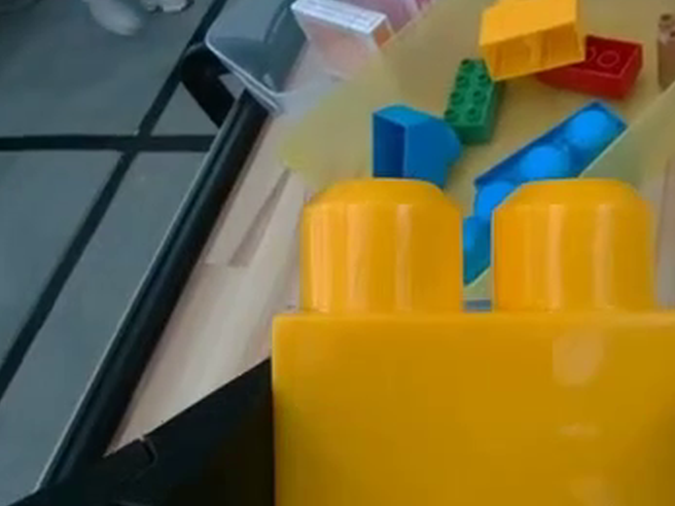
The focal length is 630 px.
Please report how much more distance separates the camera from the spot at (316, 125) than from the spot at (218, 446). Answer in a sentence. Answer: From the camera, the spot at (316, 125) is more distant than the spot at (218, 446) by 350 mm.
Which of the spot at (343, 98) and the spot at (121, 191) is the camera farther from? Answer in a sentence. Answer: Between the spot at (343, 98) and the spot at (121, 191), the object deeper in the scene is the spot at (121, 191).
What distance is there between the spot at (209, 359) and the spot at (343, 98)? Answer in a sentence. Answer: The distance separating the spot at (209, 359) and the spot at (343, 98) is roughly 196 mm.
